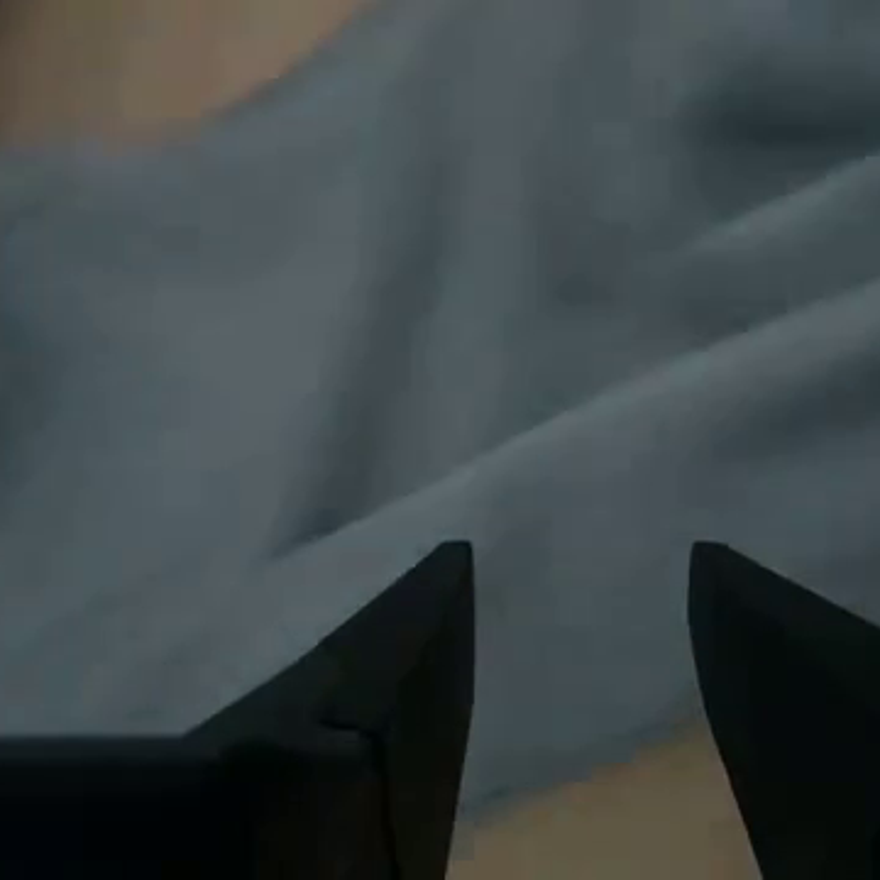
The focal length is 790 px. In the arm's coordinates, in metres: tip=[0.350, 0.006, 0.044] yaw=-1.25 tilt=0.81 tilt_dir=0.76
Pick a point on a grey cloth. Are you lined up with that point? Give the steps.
Grey cloth: pixel (798, 279)
Spot straight below the gripper: (674, 629)
Offset right in the image ≈ 0.031 m
Offset up in the image ≈ 0.065 m
Image right, in the arm's axes = (cos(yaw), sin(yaw)) = (cos(-1.25), sin(-1.25)) = (0.315, -0.949)
Image up, in the arm's axes = (-sin(yaw), cos(yaw)) = (0.949, 0.315)
Move = offset right * image right + offset up * image up = 0.031 * (0.315, -0.949) + 0.065 * (0.949, 0.315) = (0.071, -0.009) m
Target = tip + move = (0.350, 0.006) + (0.071, -0.009) = (0.421, -0.003) m
Length of the move = sqrt(0.071^2 + (-0.009)^2) = 0.072 m
Lined up (within 0.02 m)? 0.072 >= 0.02, so no
